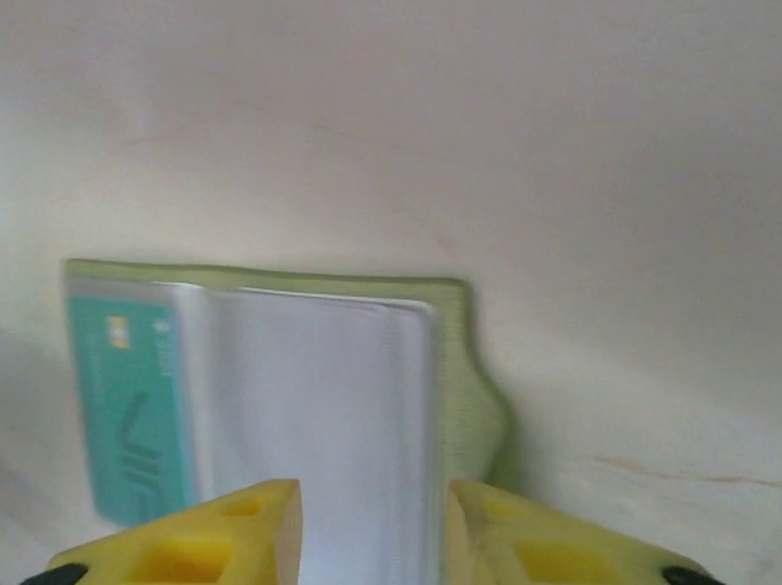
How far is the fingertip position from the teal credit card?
Distance is 14.0 cm.
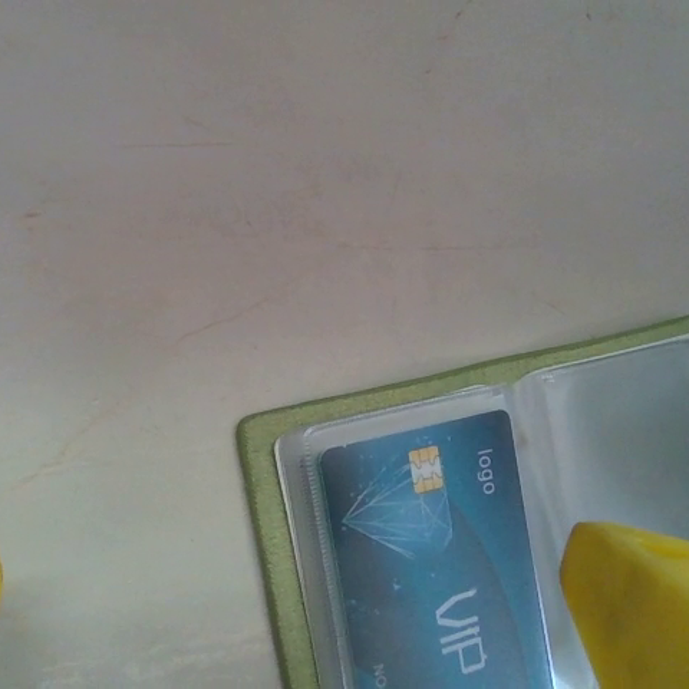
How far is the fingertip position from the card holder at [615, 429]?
Distance is 13.6 cm.
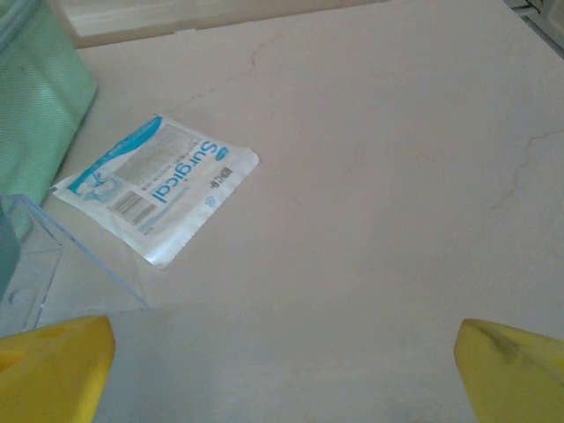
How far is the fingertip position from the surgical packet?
Distance is 17.4 cm.
